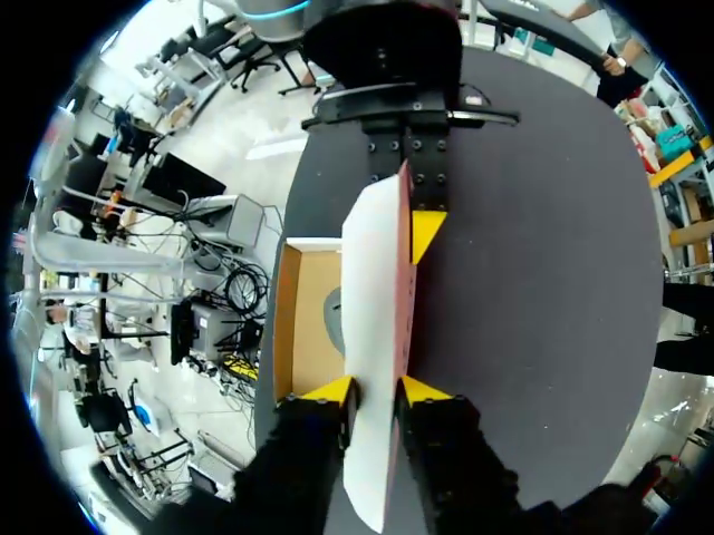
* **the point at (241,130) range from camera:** 133.0 centimeters
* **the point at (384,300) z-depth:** 11.5 centimeters
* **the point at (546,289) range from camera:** 23.3 centimeters
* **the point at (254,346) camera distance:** 101.4 centimeters
